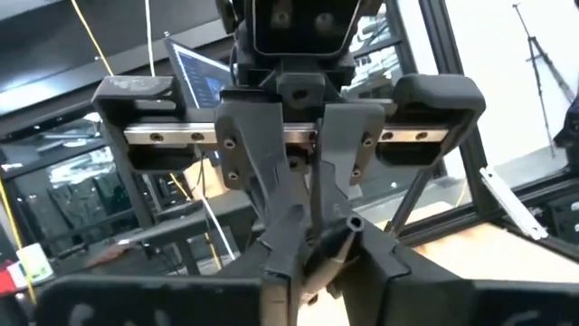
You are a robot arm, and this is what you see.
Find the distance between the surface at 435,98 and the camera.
0.14 m
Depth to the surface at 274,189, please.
0.12 m
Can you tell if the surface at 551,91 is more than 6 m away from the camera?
no
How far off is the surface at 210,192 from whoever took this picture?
1.16 m
